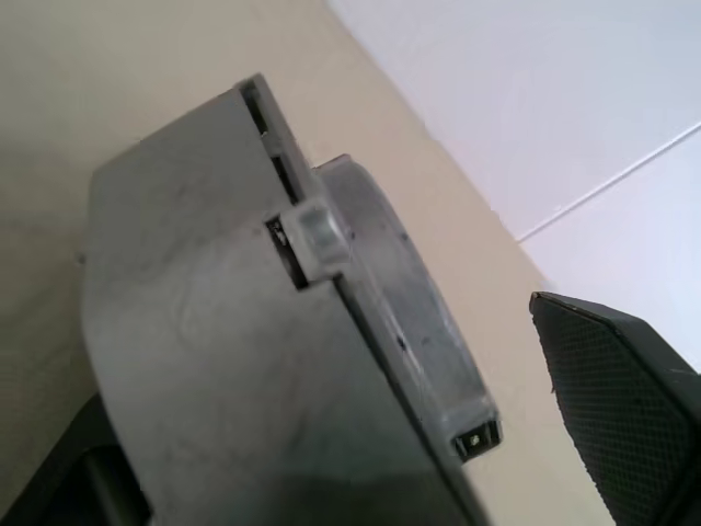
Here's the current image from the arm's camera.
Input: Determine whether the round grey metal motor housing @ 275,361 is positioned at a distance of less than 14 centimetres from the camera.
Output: Yes.
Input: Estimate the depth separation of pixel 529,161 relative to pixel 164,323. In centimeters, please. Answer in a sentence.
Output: Taking pixel 164,323 as the reference, pixel 529,161 is farther away by 49.9 centimetres.
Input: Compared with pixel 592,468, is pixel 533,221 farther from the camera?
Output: Yes.
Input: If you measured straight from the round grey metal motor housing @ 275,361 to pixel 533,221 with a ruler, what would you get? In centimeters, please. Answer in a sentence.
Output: The Euclidean distance from the round grey metal motor housing @ 275,361 to pixel 533,221 measures 60.0 centimetres.
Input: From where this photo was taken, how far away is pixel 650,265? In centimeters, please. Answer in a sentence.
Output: Measured from the camera, pixel 650,265 is 58.0 centimetres away.
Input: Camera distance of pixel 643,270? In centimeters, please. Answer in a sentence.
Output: Pixel 643,270 has a depth from the camera of 58.5 centimetres.
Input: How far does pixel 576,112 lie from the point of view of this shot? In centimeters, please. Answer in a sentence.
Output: Pixel 576,112 is at a depth of 51.2 centimetres.
